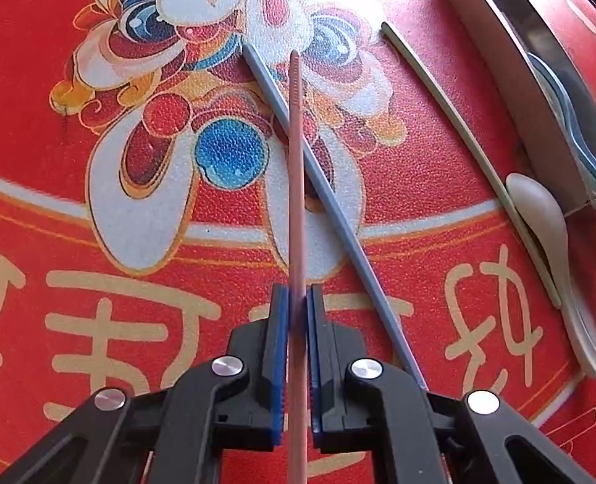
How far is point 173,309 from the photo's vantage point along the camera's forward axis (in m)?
0.14

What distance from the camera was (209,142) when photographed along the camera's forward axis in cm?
17.2

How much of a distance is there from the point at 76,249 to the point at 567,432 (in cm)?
28.3

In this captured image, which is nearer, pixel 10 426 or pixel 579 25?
pixel 10 426

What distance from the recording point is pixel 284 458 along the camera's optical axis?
5.32 inches

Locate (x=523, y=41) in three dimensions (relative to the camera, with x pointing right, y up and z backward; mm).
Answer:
(229, 194, -293)

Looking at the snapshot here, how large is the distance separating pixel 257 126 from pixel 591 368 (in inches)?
9.64

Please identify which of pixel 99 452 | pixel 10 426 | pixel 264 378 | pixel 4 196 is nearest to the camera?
pixel 99 452

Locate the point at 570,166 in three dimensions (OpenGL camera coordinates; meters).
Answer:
(0.175, 0.043, -0.195)

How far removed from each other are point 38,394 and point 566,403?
0.27 metres

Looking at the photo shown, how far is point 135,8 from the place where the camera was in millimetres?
189

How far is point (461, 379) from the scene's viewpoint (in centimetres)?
16.5

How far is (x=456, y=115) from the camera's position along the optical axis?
21.6 cm

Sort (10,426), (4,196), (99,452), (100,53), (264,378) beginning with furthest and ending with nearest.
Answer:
1. (100,53)
2. (4,196)
3. (10,426)
4. (264,378)
5. (99,452)

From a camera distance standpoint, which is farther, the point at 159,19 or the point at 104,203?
the point at 159,19

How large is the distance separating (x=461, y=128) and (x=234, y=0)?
17.0 cm

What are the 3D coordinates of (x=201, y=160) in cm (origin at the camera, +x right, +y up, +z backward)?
(-4.5, 3.7, -16.8)

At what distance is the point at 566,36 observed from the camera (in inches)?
14.36

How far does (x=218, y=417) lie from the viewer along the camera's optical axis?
0.236 feet

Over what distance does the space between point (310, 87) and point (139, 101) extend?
0.09m

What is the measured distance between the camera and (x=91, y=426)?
6.0 cm

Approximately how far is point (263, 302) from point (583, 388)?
0.704ft

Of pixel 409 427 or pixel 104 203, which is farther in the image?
pixel 104 203
